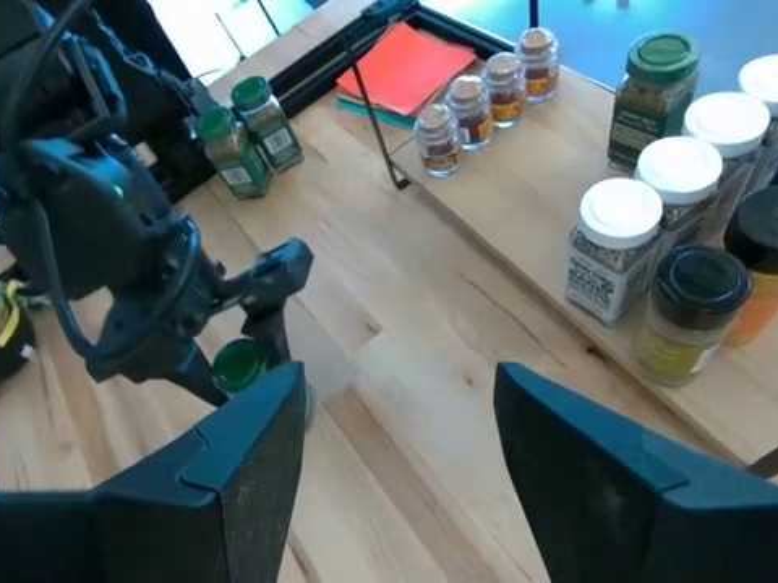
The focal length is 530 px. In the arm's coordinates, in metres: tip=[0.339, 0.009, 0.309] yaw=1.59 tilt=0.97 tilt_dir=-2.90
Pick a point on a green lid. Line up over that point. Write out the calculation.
Green lid: pixel (662, 54)
Where the gripper would land: (508, 560)
Offset right in the image ≈ 0.160 m
Offset up in the image ≈ 0.294 m
Image right, in the arm's axes = (cos(yaw), sin(yaw)) = (cos(1.59), sin(1.59)) = (-0.019, 1.000)
Image up, in the arm's axes = (-sin(yaw), cos(yaw)) = (-1.000, -0.019)
Move = offset right · image right + offset up · image up = 0.160 · (-0.019, 1.000) + 0.294 · (-1.000, -0.019) = (-0.297, 0.154) m
New position = tip + move = (0.339, 0.009) + (-0.297, 0.154) = (0.042, 0.163) m
Length of the move = √((-0.297)² + 0.154²) = 0.335 m
Already lined up (within 0.02 m)? 0.335 ≥ 0.02, so no
